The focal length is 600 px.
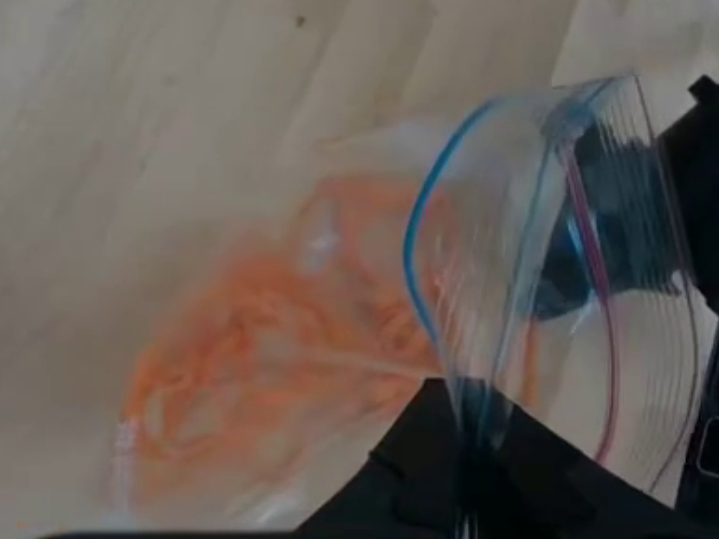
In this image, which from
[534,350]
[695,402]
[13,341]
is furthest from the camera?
[695,402]

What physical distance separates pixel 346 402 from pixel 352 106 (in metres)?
0.14

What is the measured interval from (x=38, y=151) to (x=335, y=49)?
0.13m

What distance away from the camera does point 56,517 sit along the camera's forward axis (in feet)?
0.70

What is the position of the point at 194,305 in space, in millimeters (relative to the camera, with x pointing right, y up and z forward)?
(-65, -15, 244)

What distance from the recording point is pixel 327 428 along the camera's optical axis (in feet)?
0.89

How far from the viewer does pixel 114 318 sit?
8.98 inches

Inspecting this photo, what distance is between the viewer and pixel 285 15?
270 mm

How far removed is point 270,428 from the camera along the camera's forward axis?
25.8 centimetres

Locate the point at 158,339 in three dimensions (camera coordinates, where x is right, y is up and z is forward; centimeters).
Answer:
(-7.6, -2.7, 23.6)

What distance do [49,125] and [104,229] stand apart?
0.04 meters

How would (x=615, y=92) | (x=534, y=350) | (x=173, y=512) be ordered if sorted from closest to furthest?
(x=173, y=512) → (x=534, y=350) → (x=615, y=92)

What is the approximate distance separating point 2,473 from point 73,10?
163 mm

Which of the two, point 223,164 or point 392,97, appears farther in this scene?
point 392,97

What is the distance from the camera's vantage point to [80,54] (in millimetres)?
227

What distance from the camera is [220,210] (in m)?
0.25

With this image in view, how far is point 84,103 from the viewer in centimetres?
22.7

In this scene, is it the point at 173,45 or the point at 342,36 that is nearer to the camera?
the point at 173,45

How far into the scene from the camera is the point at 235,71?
0.26 metres

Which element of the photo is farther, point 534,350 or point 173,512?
point 534,350

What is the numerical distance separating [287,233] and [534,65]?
191 mm

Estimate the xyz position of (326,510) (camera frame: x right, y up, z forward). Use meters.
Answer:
(-0.003, -0.025, 0.061)
